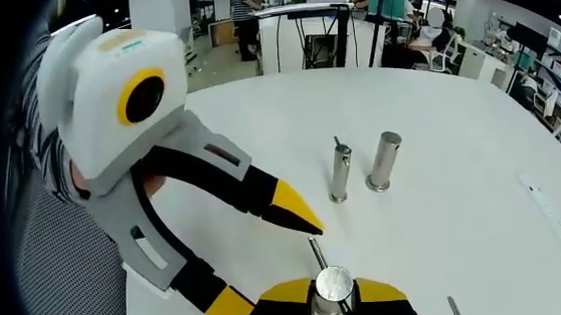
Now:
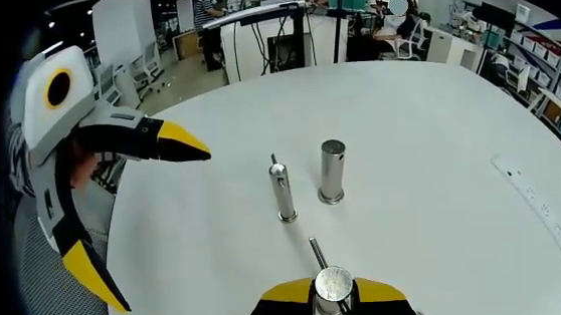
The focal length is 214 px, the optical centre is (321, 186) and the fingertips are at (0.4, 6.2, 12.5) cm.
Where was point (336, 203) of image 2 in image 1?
[382, 191]
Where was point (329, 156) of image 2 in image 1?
[387, 145]
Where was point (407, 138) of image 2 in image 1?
[443, 144]
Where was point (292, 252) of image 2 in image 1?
[339, 231]
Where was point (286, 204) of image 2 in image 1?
[339, 184]
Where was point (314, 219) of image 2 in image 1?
[360, 203]
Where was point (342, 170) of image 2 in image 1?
[394, 160]
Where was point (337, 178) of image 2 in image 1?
[387, 167]
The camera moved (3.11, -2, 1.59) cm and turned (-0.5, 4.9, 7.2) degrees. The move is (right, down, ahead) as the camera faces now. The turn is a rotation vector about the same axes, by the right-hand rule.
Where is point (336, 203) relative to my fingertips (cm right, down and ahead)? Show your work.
In image 1: (382, 191)
Lens distortion: too large to triangulate
Depth ≈ 21.3 cm
Right of the camera = (x - centre x) × depth / focal length = (336 - 321) × 21.3 / 214 = 1.5 cm
Down from the camera = (y - centre y) × depth / focal length = (203 - 186) × 21.3 / 214 = 1.7 cm
From the fingertips = (right, down, depth) - fingertips = (1.5, 1.7, 21.3) - (0.4, 6.2, 12.5) = (1.1, -4.5, 8.8) cm
Between the fingers? no
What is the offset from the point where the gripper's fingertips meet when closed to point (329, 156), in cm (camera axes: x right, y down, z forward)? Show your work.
In image 1: (387, 145)
Lens distortion: too large to triangulate
Depth ≈ 17.2 cm
Right of the camera = (x - centre x) × depth / focal length = (329 - 321) × 17.2 / 214 = 0.6 cm
Down from the camera = (y - centre y) × depth / focal length = (156 - 186) × 17.2 / 214 = -2.4 cm
From the fingertips = (right, down, depth) - fingertips = (0.6, -2.4, 17.2) - (0.4, 6.2, 12.5) = (0.2, -8.6, 4.7) cm
Between the fingers? no
